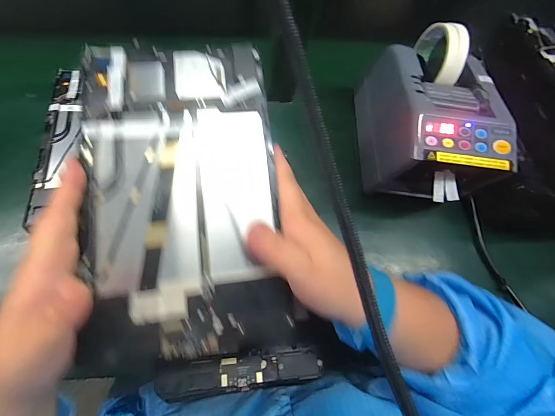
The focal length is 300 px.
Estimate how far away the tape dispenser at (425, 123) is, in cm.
35.5
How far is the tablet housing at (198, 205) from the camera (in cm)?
23.0
